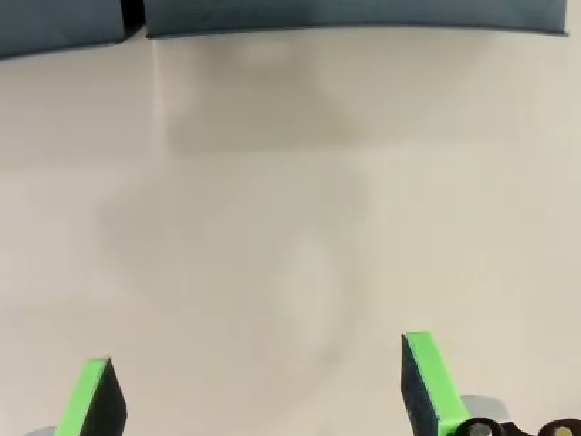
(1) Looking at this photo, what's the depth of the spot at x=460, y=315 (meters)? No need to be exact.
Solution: Approx. 0.34 m.
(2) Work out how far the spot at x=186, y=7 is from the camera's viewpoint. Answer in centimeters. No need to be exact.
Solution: Approx. 21 cm.
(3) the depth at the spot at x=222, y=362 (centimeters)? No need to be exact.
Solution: Approx. 33 cm.
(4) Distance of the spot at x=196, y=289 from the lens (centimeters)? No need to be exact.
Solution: Approx. 32 cm.
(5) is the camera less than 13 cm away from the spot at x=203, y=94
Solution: No.
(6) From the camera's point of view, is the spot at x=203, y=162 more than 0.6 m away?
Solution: No.
